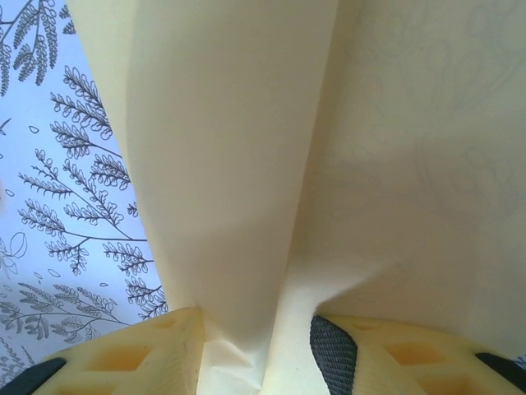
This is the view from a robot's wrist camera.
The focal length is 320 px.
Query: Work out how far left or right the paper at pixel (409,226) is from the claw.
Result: Roughly 1 inch right.
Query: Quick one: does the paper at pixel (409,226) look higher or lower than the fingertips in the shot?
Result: In the shot, the paper at pixel (409,226) appears higher than the fingertips.
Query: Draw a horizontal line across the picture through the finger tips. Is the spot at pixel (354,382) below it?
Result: Yes.
